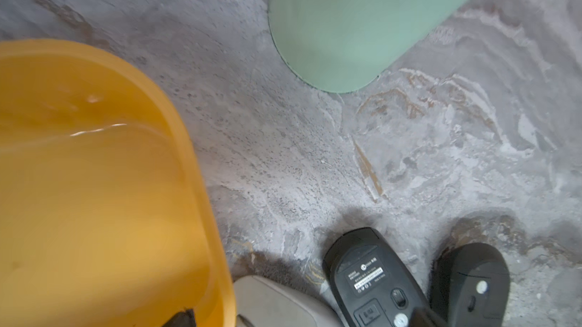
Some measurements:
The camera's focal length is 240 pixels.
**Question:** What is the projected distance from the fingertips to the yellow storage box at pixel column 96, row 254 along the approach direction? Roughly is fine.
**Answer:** 53 mm

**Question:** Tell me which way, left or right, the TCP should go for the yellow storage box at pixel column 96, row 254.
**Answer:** left

